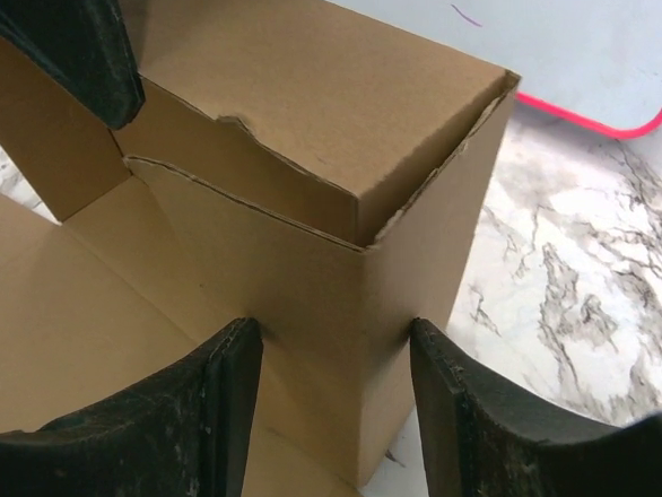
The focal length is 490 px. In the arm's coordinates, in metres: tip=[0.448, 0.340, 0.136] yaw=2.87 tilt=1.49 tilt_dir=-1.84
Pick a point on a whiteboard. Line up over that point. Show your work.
Whiteboard: pixel (602, 49)
Where the gripper would land: (333, 328)
Error right in the image ≈ 0.171 m
Error up in the image ≈ 0.230 m
Image right, in the arm's axes = (cos(yaw), sin(yaw)) = (cos(2.87), sin(2.87)) = (-0.963, 0.268)
Image up, in the arm's axes = (-sin(yaw), cos(yaw)) = (-0.268, -0.963)
Move = error right · image right + error up · image up = 0.171 · (-0.963, 0.268) + 0.230 · (-0.268, -0.963) = (-0.226, -0.176) m
Target = tip + move = (0.448, 0.340) + (-0.226, -0.176) = (0.222, 0.164) m
Distance to move = √((-0.226)² + (-0.176)²) = 0.286 m
Lined up before the move (within 0.02 m)? 0.286 ≥ 0.02, so no
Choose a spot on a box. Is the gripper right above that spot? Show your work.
Box: pixel (310, 141)
Where the gripper would land: (333, 328)
Error right in the image ≈ -0.002 m
Error up in the image ≈ 0.004 m
Image right, in the arm's axes = (cos(yaw), sin(yaw)) = (cos(2.87), sin(2.87)) = (-0.963, 0.268)
Image up, in the arm's axes = (-sin(yaw), cos(yaw)) = (-0.268, -0.963)
Move = error right · image right + error up · image up = -0.002 · (-0.963, 0.268) + 0.004 · (-0.268, -0.963) = (0.001, -0.004) m
Target = tip + move = (0.448, 0.340) + (0.001, -0.004) = (0.449, 0.336) m
Distance to move = √(0.001² + (-0.004)²) = 0.004 m
Lined up (within 0.02 m)? 0.004 < 0.02, so yes
